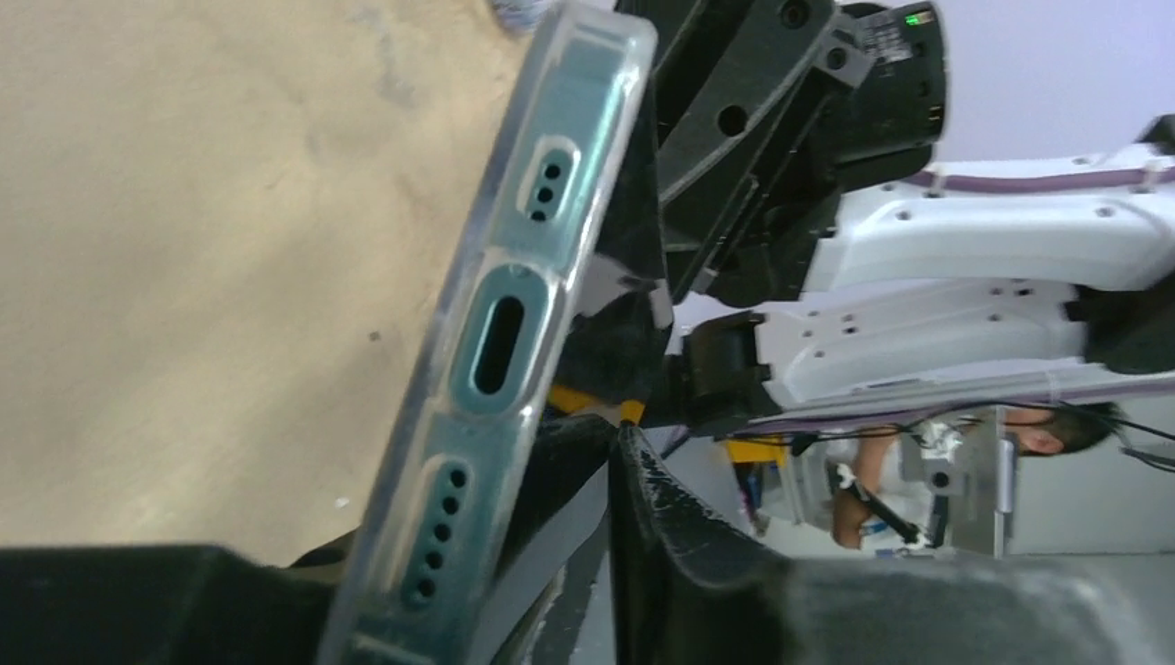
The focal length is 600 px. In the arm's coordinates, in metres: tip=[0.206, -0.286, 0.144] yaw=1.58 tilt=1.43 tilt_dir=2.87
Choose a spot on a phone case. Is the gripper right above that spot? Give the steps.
Phone case: at (516, 265)
Going straight down, the gripper lands at: (207, 484)
Offset right in the picture ≈ -0.079 m (measured in the arm's xy plane; from this camera angle, the point appears right of the landing spot)
Offset up in the picture ≈ -0.003 m
Picture right, in the arm's axes = (cos(yaw), sin(yaw)) = (cos(1.58), sin(1.58)) = (-0.009, 1.000)
Picture up, in the arm's axes = (-sin(yaw), cos(yaw)) = (-1.000, -0.009)
Move = offset right × picture right + offset up × picture up = -0.079 × (-0.009, 1.000) + (-0.003) × (-1.000, -0.009) = (0.004, -0.079) m
Target = tip + move = (0.206, -0.286) + (0.004, -0.079) = (0.210, -0.365) m
Length of the move = √(0.004² + (-0.079)²) = 0.079 m
Lined up (within 0.02 m)? 0.079 ≥ 0.02, so no
